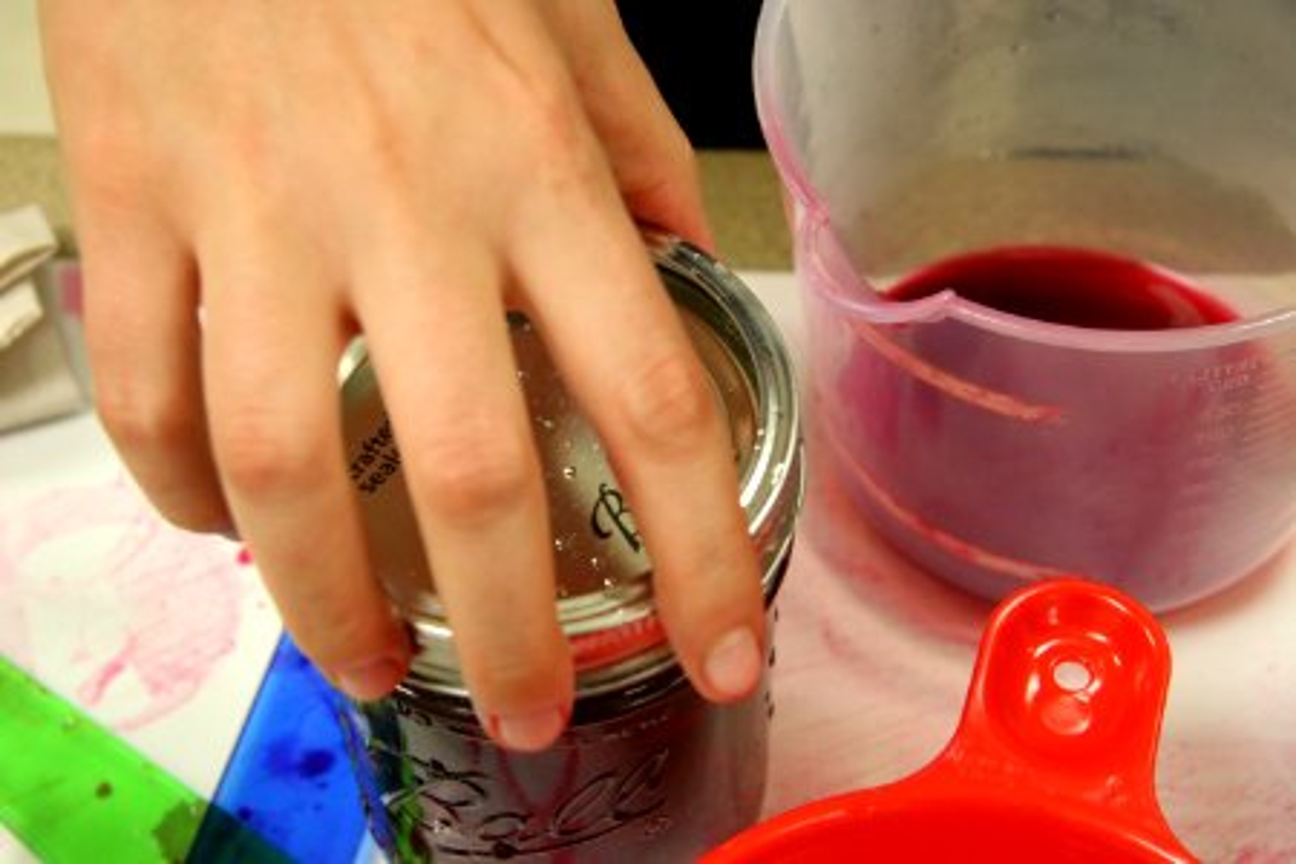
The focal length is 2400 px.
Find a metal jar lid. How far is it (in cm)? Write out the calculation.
Position in the image: (591, 485)
Edge pixels: (390, 594), (793, 375)
Size in pixels = sqrt((793 - 390)^2 + (594 - 375)^2) = 459 px
Real size ≈ 6.9 cm
Distance = focal length * real size / size in pixels = 2400 * 6.9 / 459 = 36.1 cm
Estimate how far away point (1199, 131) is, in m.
0.50
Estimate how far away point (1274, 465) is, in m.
0.43
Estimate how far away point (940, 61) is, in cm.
49.5
